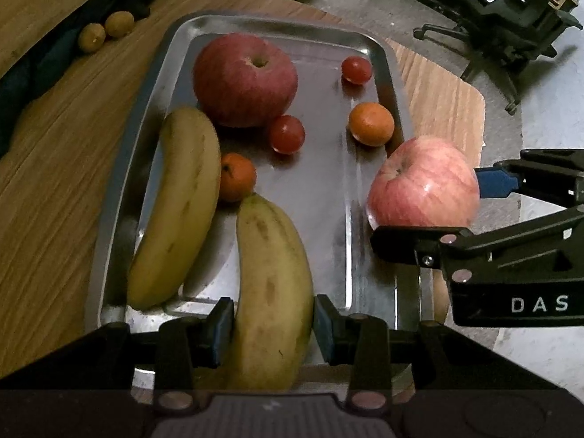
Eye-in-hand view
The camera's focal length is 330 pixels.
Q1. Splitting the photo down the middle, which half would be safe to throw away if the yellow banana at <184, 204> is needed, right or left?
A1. right

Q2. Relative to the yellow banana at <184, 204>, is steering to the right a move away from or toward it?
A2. away from

